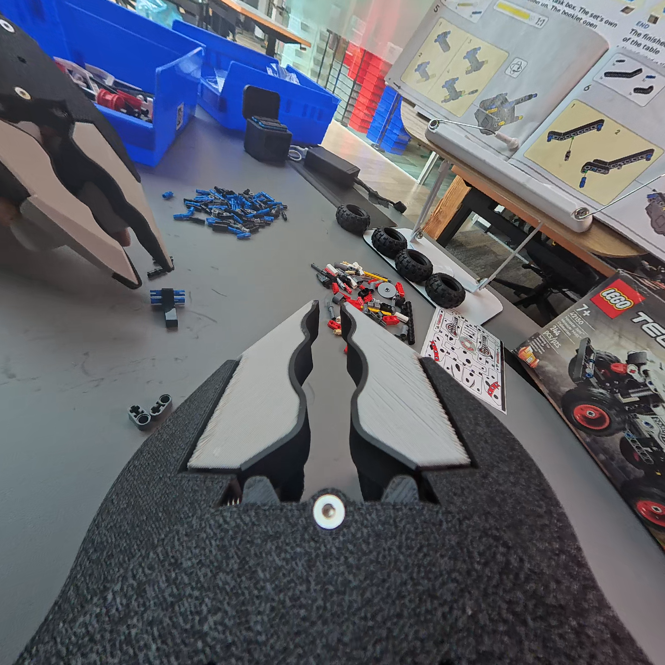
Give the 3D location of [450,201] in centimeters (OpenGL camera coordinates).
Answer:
(100.4, 111.6, -236.9)

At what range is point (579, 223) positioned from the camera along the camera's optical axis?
11.08 inches

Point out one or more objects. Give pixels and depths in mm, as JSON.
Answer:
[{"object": "manual stand", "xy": [513, 177], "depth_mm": 299}, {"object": "box", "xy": [611, 378], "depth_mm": 279}]

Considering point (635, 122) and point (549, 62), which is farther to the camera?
point (549, 62)

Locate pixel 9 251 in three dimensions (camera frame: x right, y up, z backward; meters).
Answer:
(-0.240, 0.060, -0.207)

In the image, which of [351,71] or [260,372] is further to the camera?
[351,71]

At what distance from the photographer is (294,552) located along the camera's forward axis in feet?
0.152

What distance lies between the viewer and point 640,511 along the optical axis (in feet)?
0.843

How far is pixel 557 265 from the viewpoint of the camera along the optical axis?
1.384 m

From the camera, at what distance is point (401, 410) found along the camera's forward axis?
0.077m

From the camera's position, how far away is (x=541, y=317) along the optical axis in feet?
7.091

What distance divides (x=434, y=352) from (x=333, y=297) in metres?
0.130

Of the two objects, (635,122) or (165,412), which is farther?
(635,122)

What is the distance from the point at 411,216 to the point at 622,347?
2.819 m

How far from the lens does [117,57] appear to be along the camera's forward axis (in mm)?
458

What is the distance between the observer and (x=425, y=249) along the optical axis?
487mm

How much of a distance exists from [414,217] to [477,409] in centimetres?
305.3

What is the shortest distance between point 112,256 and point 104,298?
0.052 metres
